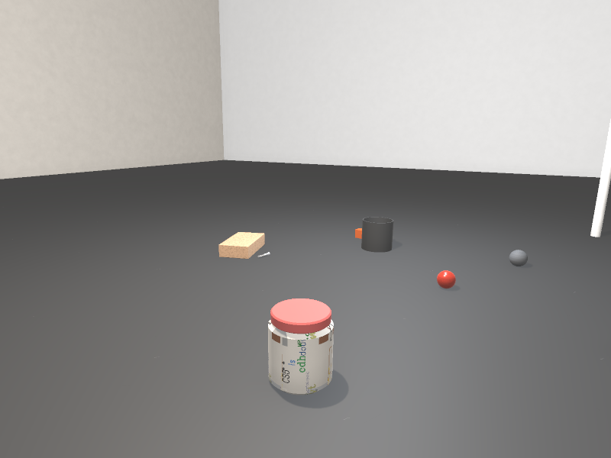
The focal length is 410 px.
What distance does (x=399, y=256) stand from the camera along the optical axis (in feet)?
3.704

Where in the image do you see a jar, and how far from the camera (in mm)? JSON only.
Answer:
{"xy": [300, 346], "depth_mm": 506}

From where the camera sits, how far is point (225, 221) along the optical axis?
1.547 m

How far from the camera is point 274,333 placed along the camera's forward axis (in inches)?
20.42

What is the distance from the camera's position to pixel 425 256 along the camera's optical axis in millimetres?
1132

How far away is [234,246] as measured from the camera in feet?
3.589

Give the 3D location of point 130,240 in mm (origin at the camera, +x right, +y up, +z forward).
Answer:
(-545, -34, 1271)

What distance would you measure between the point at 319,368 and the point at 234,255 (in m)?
0.624

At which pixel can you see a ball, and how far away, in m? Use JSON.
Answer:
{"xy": [518, 258], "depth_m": 1.037}

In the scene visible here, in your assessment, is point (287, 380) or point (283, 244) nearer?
point (287, 380)

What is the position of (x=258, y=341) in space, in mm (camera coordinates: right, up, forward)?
(-76, -183, 663)

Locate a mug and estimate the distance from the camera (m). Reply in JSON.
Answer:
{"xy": [377, 234], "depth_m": 1.158}

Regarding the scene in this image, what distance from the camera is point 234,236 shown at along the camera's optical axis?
1.192 meters

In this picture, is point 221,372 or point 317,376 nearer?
point 317,376

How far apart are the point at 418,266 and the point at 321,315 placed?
0.586m

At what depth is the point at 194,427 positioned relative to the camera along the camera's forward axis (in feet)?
1.539

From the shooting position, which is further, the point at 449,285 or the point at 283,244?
the point at 283,244

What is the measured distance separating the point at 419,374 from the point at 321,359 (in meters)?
0.157

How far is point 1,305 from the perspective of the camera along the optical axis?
0.787 m

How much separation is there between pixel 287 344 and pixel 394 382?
0.165 meters
